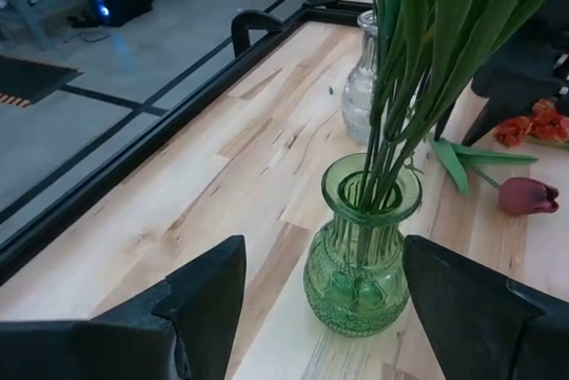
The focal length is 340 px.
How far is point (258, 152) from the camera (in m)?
0.411
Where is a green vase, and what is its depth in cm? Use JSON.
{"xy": [356, 289], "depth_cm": 20.9}
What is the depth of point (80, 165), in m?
1.717
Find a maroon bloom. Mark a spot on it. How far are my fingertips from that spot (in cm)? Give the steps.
Where the fingertips would meet: at (324, 253), depth ≈ 11.0 cm
Maroon bloom: at (527, 196), depth ≈ 30.1 cm
Forward = object depth - fingertip depth = 30.1 - 11.0 = 19.1 cm
Right of the fingertips ≈ 19.8 cm
Down from the fingertips ≈ -1.6 cm
Distance = √(forward² + right² + down²) = √(19.1² + 19.8² + (-1.6)²) = 27.6 cm
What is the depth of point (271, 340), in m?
0.259
